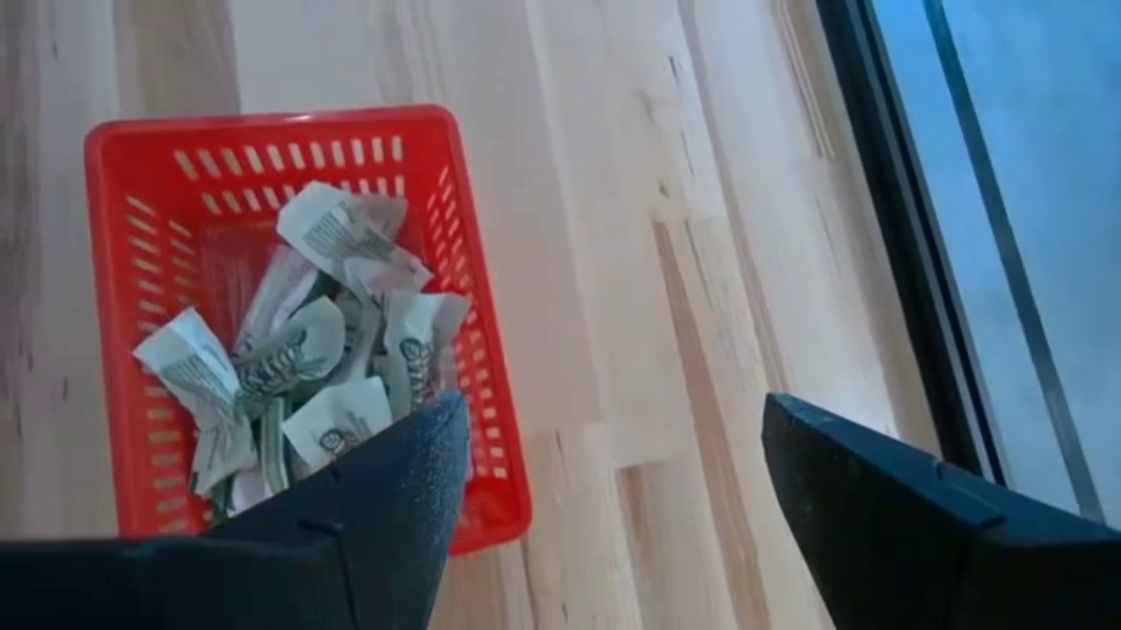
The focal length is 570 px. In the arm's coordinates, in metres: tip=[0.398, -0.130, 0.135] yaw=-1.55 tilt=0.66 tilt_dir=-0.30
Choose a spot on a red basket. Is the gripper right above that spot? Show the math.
Red basket: pixel (193, 177)
Where the gripper would land: (515, 442)
Error right in the image ≈ -0.124 m
Error up in the image ≈ 0.088 m
Image right, in the arm's axes = (cos(yaw), sin(yaw)) = (cos(-1.55), sin(-1.55)) = (0.021, -1.000)
Image up, in the arm's axes = (-sin(yaw), cos(yaw)) = (1.000, 0.021)
Move = error right × image right + error up × image up = -0.124 × (0.021, -1.000) + 0.088 × (1.000, 0.021) = (0.085, 0.126) m
Goal = tip + move = (0.398, -0.130) + (0.085, 0.126) = (0.483, -0.004) m
Length of the move = √(0.085² + 0.126²) = 0.152 m
Lined up (within 0.02 m)? 0.152 ≥ 0.02, so no
